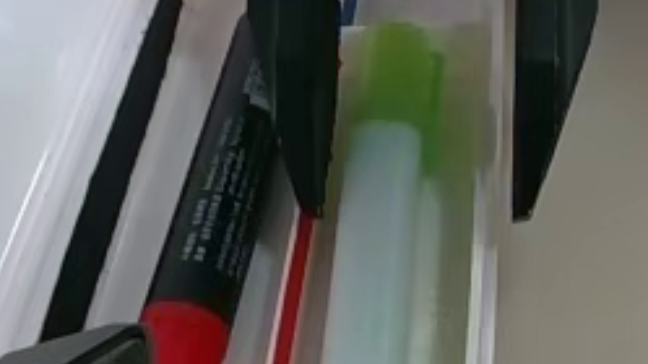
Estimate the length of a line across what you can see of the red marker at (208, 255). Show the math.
True span ≈ 1.7 cm
Opposite edges: (166, 244), (249, 267)
Apparent span = √((249 - 166)² + (267 - 244)²) = 86 px
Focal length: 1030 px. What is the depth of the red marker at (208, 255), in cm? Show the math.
Depth = focal length × true span / apparent span = 1030 × 1.7 / 86 = 20.4 cm
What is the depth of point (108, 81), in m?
0.241
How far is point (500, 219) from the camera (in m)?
0.223
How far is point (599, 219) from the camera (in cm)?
22.0
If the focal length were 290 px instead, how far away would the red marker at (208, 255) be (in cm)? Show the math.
Depth = focal length × true span / apparent span = 290 × 1.7 / 86 = 5.7 cm
